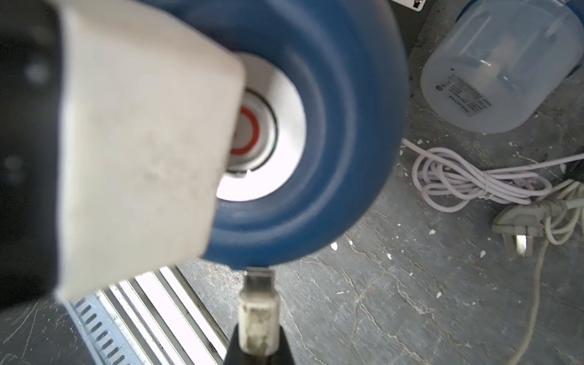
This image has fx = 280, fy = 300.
the white charging plug seen at (259,312) distance from the fallen dark blue grinder seen at (526,49) - 9.6 inches
the spot at pixel (415,176) distance from the spot at pixel (449,141) - 2.0 inches
the spot at pixel (371,220) distance from the spot at pixel (581,324) - 8.5 inches
the spot at pixel (124,327) distance from the spot at pixel (557,177) - 18.5 inches
less depth (the fallen dark blue grinder seen at (526,49) vs the spot at pixel (452,344)) - The fallen dark blue grinder seen at (526,49)
farther object (the spot at pixel (581,324) | the white charging plug seen at (259,312)) - The spot at pixel (581,324)
distance from camera to the spot at pixel (415,176) - 11.2 inches
